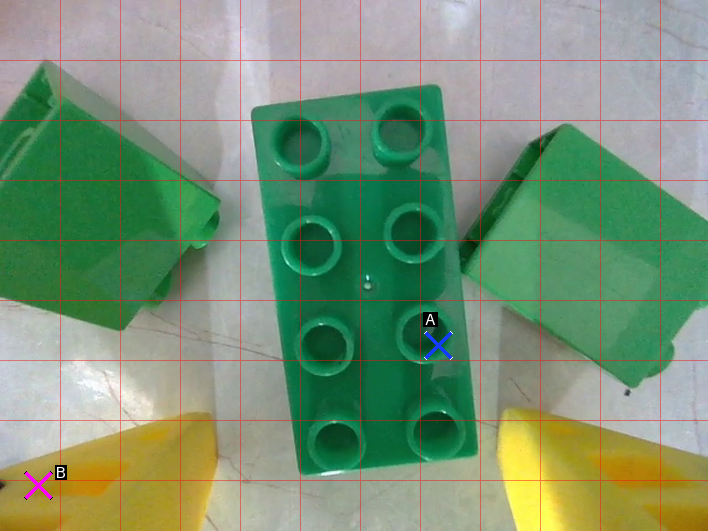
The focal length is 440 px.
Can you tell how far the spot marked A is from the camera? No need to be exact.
Depth: 3 inches.
